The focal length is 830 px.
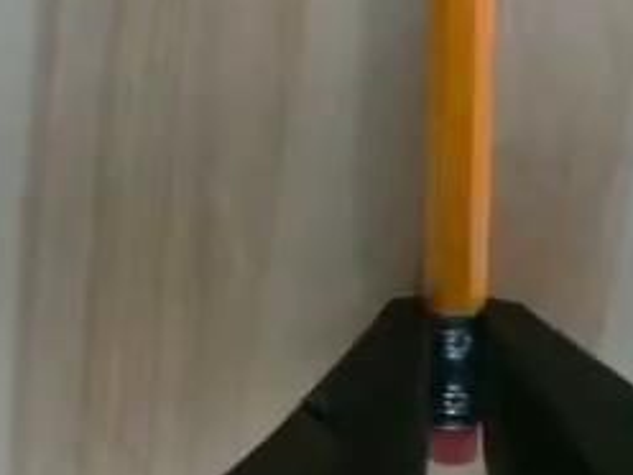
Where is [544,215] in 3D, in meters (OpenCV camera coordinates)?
(0.025, -0.002, 0.090)

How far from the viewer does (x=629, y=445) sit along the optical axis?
0.068 m

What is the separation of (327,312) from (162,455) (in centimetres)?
2.6

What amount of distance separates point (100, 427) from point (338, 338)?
0.030 m

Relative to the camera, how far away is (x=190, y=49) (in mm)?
90

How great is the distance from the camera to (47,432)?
10.0cm

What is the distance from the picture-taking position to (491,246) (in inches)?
3.61

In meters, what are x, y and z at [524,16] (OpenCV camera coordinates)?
(0.022, -0.023, 0.086)

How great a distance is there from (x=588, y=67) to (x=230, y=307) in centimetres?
4.7

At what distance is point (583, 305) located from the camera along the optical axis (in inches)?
3.59

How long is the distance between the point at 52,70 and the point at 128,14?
0.034ft

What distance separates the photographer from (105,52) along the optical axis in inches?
3.57

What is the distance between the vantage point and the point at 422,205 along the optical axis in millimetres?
91

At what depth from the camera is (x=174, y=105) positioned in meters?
0.091

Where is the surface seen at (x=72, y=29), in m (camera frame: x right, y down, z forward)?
(-0.026, -0.022, 0.091)

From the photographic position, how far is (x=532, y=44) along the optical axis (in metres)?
0.086

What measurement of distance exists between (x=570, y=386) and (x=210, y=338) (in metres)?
0.040
